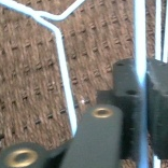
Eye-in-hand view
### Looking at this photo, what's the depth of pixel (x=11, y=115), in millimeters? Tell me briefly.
About 205 millimeters.

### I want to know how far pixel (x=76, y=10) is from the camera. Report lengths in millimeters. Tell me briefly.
It's roughly 251 millimeters from the lens.

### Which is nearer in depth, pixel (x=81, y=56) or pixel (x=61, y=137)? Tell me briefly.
I'd say pixel (x=61, y=137).

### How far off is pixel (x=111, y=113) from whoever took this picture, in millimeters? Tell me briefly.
Approximately 79 millimeters.

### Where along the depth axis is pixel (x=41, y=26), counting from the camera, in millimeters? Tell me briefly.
Maybe 245 millimeters.

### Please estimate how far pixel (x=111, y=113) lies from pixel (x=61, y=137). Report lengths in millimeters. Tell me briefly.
Just about 123 millimeters.

